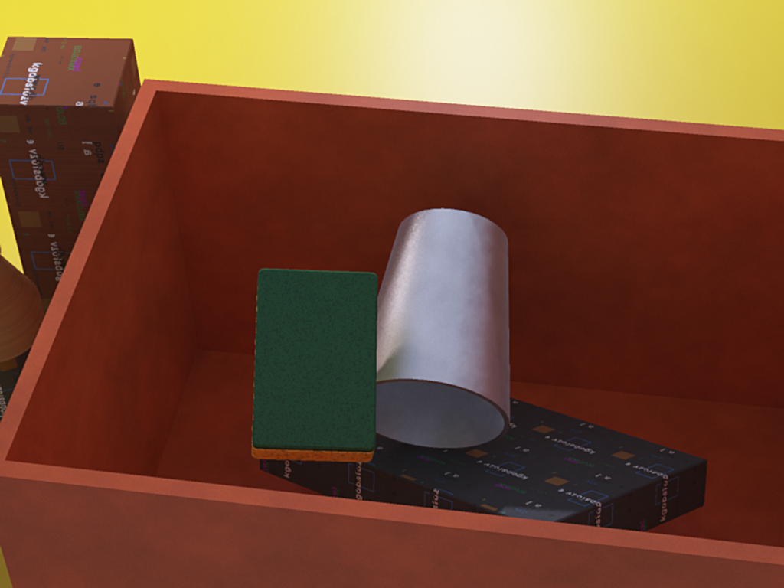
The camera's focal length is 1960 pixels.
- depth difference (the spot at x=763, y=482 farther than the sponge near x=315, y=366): 182 mm
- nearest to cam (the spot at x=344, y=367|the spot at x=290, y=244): the spot at x=344, y=367
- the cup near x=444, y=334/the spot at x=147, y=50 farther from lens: the spot at x=147, y=50
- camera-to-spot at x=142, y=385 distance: 1160 mm
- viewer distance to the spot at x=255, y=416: 990 mm
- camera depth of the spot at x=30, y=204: 1186 mm
